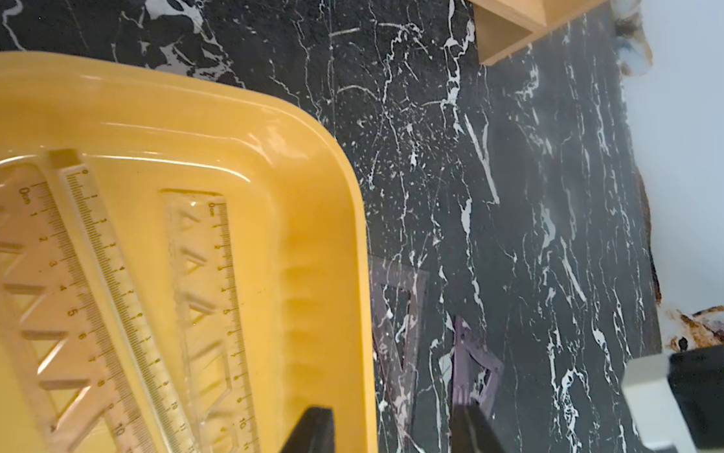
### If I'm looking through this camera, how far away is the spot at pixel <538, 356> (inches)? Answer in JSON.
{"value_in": 15.4}

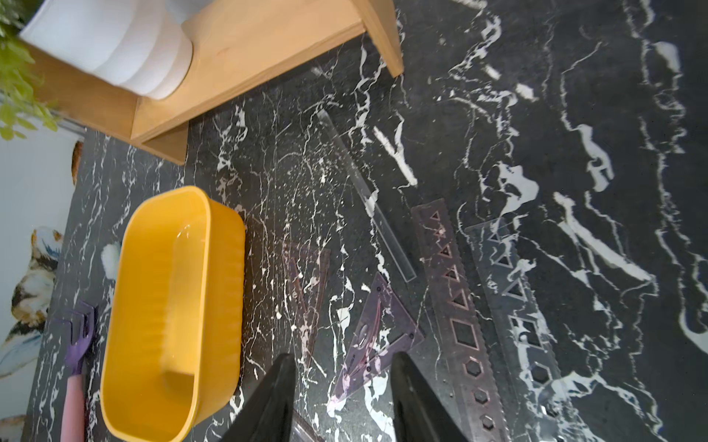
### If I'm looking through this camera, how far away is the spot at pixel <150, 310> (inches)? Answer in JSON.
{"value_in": 13.2}

